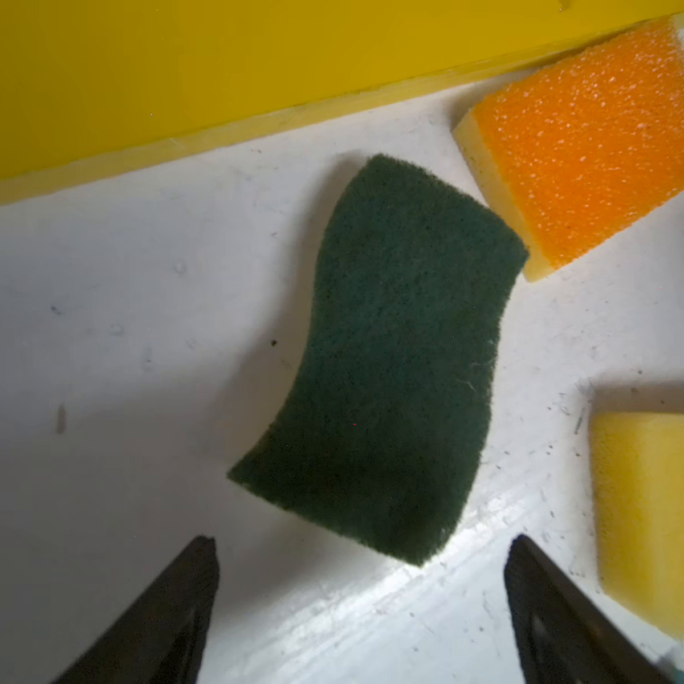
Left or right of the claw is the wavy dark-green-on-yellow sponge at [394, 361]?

right

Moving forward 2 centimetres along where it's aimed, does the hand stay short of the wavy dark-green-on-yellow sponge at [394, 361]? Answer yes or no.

yes

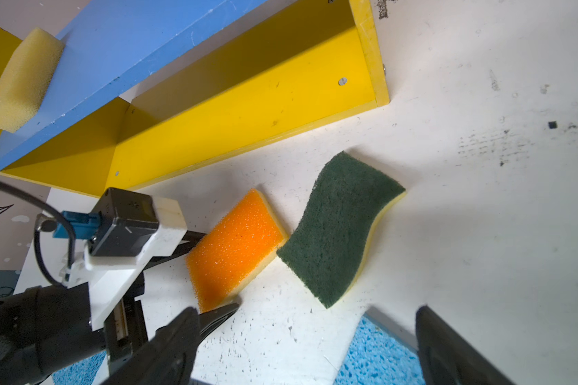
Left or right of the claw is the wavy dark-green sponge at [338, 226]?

right

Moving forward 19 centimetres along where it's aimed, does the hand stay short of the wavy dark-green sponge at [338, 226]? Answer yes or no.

no

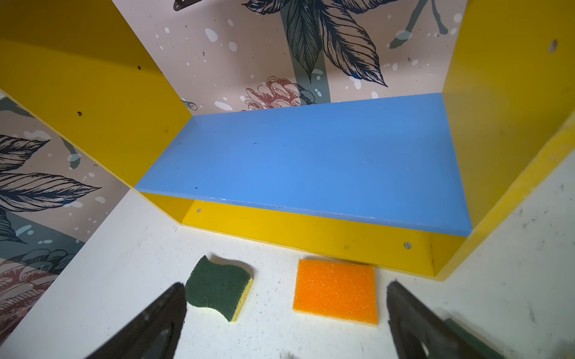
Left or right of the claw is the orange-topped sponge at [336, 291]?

right

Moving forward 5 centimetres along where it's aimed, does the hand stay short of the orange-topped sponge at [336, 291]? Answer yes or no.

yes

